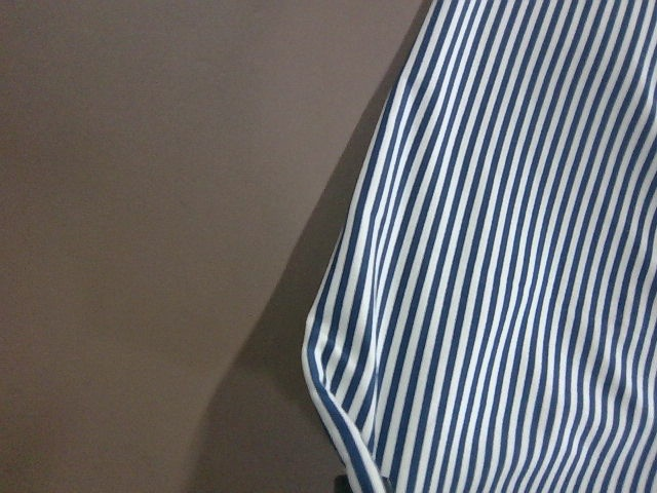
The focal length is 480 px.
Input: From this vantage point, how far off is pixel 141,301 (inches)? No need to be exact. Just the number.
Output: 8
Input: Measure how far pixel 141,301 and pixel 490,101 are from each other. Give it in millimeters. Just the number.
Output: 191
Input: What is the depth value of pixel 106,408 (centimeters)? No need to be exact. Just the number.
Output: 21
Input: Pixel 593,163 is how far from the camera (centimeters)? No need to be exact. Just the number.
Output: 24
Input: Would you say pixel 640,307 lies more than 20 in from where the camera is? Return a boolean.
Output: false
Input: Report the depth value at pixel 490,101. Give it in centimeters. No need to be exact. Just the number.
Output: 23
